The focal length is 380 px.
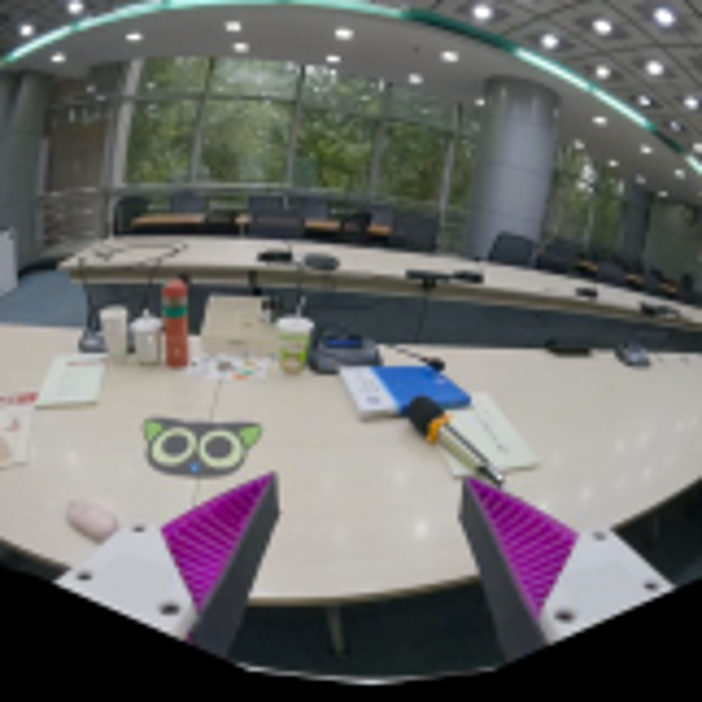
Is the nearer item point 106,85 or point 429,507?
point 429,507

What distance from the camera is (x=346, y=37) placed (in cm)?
309.9

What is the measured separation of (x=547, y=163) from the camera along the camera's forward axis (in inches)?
145.05

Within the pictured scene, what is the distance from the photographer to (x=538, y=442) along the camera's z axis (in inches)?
31.93

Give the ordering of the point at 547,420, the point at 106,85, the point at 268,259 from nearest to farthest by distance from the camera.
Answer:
the point at 547,420
the point at 268,259
the point at 106,85

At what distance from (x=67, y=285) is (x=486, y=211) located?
16.638 feet

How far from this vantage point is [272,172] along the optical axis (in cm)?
499.6

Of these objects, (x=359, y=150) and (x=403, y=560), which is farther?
(x=359, y=150)

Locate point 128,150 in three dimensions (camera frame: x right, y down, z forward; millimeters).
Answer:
(-3280, -2851, 4239)

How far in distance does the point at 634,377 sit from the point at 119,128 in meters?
6.252

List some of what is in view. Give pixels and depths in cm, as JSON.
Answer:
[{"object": "long pale conference table", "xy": [342, 507], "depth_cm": 59.5}]

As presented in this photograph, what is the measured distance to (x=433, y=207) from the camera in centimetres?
576.3

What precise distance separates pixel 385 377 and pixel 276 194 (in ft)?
16.152

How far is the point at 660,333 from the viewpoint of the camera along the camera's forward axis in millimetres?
3142

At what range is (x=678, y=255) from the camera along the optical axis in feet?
20.657

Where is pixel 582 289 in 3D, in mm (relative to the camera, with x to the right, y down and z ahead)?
(1839, -479, 2621)

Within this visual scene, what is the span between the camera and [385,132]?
16.653 feet

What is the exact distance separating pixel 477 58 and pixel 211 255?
3596 mm
